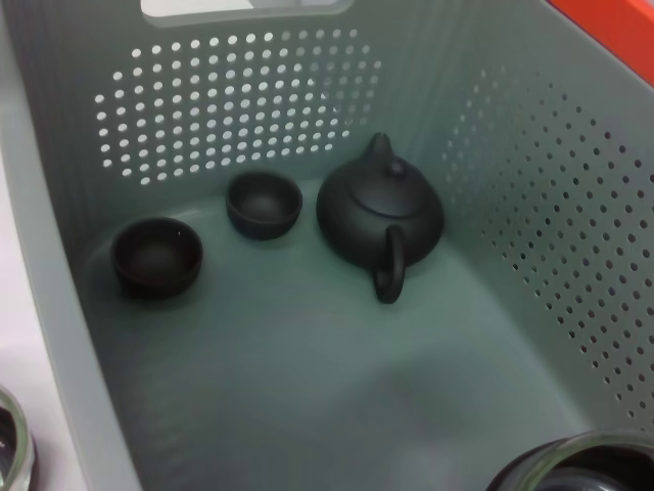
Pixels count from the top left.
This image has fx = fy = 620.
Input: Identify the dark teapot and give its position relative to the camera as x, y, z in meters, using the axes x right, y down, z forward.
Output: 0.030, -0.025, 0.390
